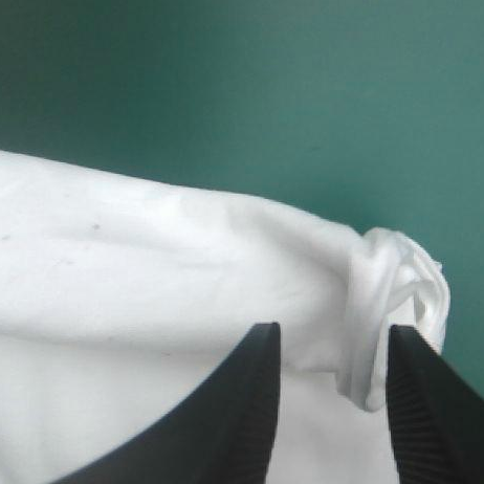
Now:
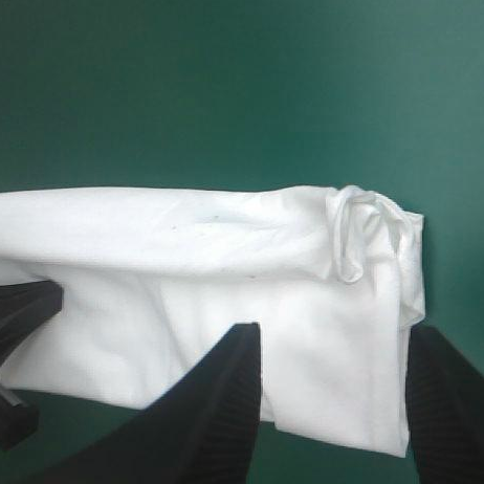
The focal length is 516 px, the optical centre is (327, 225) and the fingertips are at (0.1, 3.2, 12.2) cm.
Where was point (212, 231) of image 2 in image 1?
[90, 258]
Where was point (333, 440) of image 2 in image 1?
out of view
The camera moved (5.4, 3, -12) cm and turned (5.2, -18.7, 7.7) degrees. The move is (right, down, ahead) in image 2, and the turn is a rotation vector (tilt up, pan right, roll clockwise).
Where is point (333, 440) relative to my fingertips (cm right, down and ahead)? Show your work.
Match in image 1: out of view, so can't triangulate
Estimated depth: about 30.0 cm
Right of the camera = (x - centre x) * depth / focal length = (333 - 327) * 30.0 / 516 = 0.3 cm
Down from the camera = (y - centre y) * depth / focal length = (440 - 225) * 30.0 / 516 = 12.5 cm
From the fingertips = (right, down, depth) - fingertips = (0.3, 12.5, 30.0) - (0.1, 3.2, 12.2) = (0.2, 9.3, 17.8) cm
Between the fingers? no
